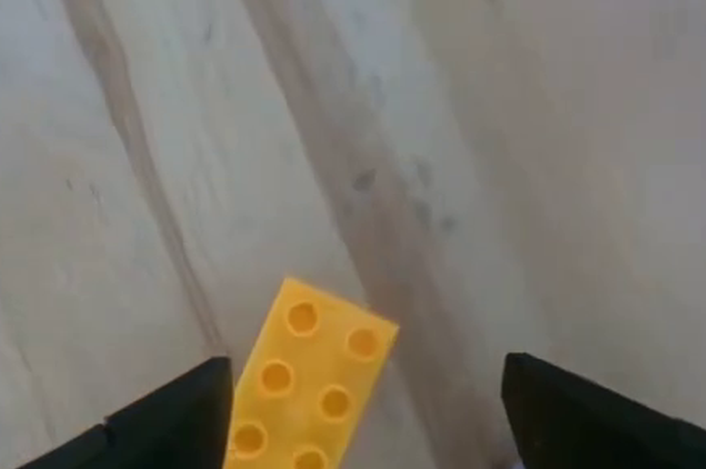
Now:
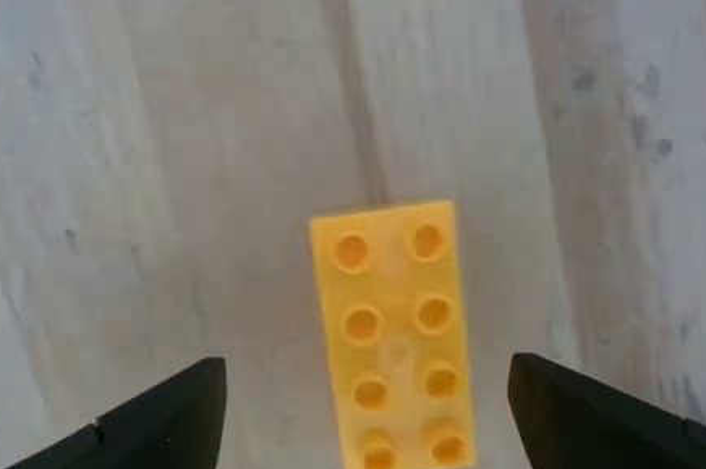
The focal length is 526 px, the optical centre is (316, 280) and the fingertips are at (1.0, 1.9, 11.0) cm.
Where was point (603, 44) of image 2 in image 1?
[375, 152]
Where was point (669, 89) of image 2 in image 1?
[440, 178]
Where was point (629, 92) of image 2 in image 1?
[407, 186]
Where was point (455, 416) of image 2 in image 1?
out of view
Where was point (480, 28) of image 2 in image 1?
[267, 158]
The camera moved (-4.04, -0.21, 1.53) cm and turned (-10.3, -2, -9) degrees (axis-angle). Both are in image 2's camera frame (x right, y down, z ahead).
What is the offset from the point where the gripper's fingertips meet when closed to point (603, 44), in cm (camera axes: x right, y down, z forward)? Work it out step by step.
Match in image 1: (375, 152)
Lens distortion: small
Without the rotation = (375, 152) rotated by (10.3, 2, 9) degrees = (426, 59)
Parallax in x = 426 − 603 = -177 px
Pixels from centre = 426 − 316 = 110 px
Depth = (focal length × move right − pixels from centre × move ahead) ÷ parallax = (526 × (-4.04) − 110 × 1.53) ÷ (-177) = (-2125.04 − 168.3) ÷ (-177) = -2293.34 ÷ (-177) = 13.0 cm
Right of the camera = (x − centre x) × depth ÷ focal length = (603 − 316) × 13.0 ÷ 526 = 7.1 cm
Down from the camera = (y − centre y) × depth ÷ focal length = (44 − 280) × 13.0 ÷ 526 = -5.8 cm
From the fingertips = (right, down, depth) − fingertips = (7.1, -5.8, 13.0) − (1.0, 1.9, 11.0) = (6.1, -7.7, 2.0) cm
Between the fingers? no
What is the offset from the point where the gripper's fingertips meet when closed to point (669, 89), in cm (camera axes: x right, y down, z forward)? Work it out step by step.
Match in image 1: (440, 178)
Lens distortion: small
Without the rotation = (440, 178) rotated by (10.3, 2, 9) degrees = (489, 98)
Parallax in x = 489 − 669 = -180 px
Pixels from centre = 489 − 316 = 173 px
Depth = (focal length × move right − pixels from centre × move ahead) ÷ parallax = (526 × (-4.04) − 173 × 1.53) ÷ (-180) = (-2125.04 − 264.69) ÷ (-180) = -2389.73 ÷ (-180) = 13.3 cm
Right of the camera = (x − centre x) × depth ÷ focal length = (669 − 316) × 13.3 ÷ 526 = 8.9 cm
Down from the camera = (y − centre y) × depth ÷ focal length = (89 − 280) × 13.3 ÷ 526 = -4.8 cm
From the fingertips = (right, down, depth) − fingertips = (8.9, -4.8, 13.3) − (1.0, 1.9, 11.0) = (7.9, -6.7, 2.3) cm
Between the fingers? no
